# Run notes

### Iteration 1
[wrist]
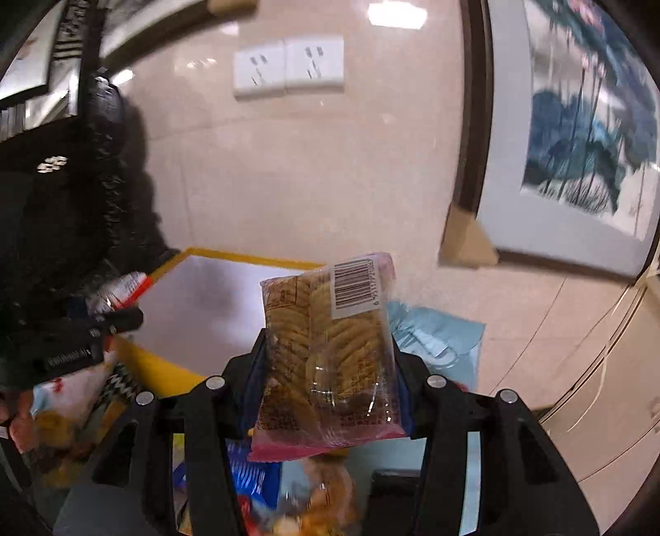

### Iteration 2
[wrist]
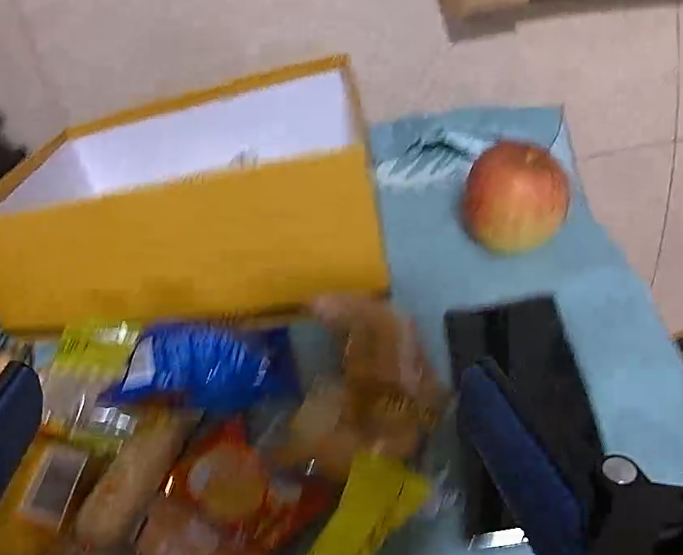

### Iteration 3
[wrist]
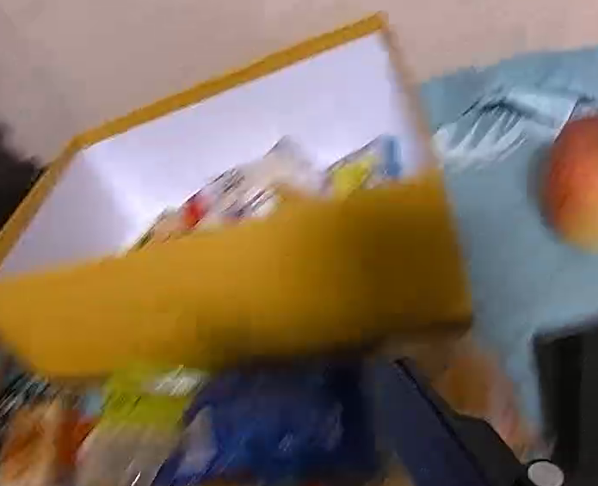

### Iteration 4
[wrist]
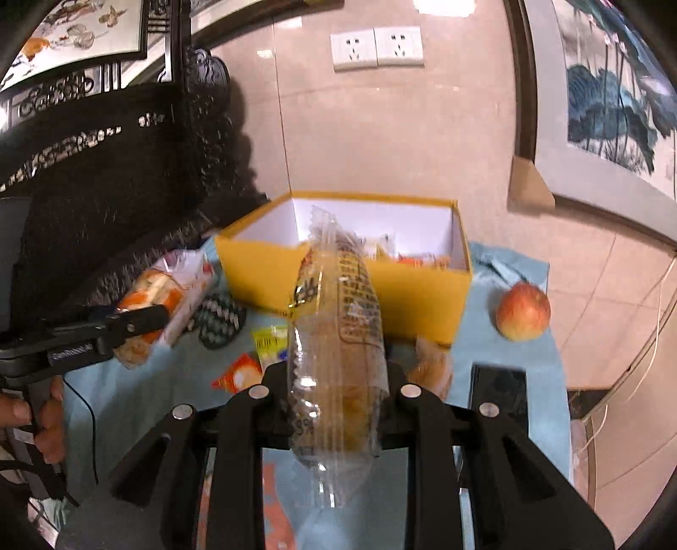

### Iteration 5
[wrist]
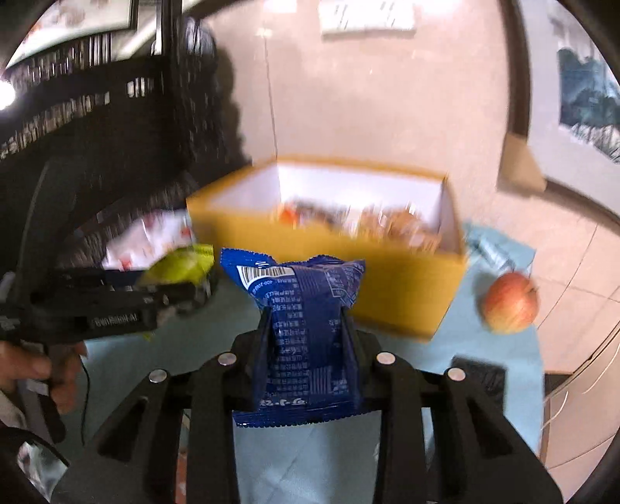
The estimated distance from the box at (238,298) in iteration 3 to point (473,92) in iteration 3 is 30 cm.
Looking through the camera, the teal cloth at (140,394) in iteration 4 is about 25 cm away.
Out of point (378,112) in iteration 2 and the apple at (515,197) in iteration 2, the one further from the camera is point (378,112) in iteration 2.
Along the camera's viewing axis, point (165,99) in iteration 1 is 32 cm out.
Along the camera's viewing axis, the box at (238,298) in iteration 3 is 28 cm out.
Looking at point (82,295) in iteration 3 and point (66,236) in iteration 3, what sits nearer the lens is point (82,295) in iteration 3.
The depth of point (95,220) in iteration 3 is 49 cm.
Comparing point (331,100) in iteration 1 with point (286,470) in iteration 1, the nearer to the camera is point (286,470) in iteration 1.
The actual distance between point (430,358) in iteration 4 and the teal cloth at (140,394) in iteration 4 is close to 37 cm.
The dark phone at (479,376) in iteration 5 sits 18 cm from the camera.
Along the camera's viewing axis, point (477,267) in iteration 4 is 43 cm out.
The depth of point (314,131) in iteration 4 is 48 cm.
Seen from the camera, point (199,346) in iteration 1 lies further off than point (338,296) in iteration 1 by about 24 cm.
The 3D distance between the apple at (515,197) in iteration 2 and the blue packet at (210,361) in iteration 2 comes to 21 cm.
